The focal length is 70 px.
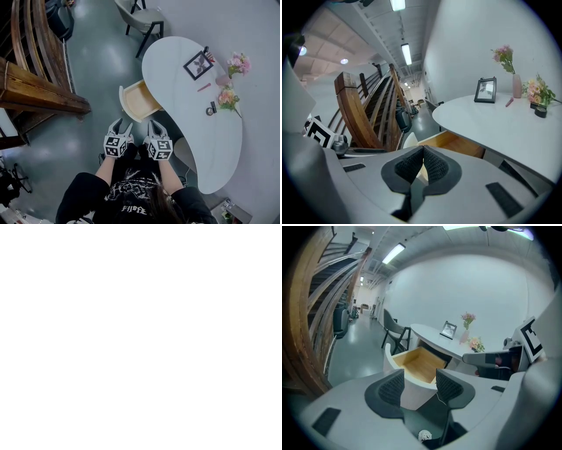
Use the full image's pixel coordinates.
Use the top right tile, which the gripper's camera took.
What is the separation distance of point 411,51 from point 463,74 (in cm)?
255.8

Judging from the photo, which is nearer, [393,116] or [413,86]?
[393,116]

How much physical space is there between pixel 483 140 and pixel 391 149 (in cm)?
127.4

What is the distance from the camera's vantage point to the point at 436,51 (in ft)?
3.88

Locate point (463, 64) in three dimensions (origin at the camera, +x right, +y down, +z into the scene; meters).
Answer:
(0.525, -0.634, 0.689)

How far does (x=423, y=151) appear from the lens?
0.10m

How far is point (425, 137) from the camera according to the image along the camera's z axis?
4.921ft

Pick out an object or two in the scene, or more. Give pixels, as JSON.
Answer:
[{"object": "pink vase", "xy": [516, 86]}]

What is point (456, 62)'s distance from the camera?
0.80m

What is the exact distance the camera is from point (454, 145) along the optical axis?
385mm

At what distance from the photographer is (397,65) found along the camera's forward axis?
258.2cm

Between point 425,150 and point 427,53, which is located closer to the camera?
point 425,150

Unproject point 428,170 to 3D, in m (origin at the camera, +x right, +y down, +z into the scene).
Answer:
(0.007, 0.090, 0.084)

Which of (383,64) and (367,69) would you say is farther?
(383,64)

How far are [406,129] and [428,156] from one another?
2024 mm

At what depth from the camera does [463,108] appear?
1.000ft

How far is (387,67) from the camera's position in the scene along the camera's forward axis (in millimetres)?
3824

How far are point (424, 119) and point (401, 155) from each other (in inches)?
100.30
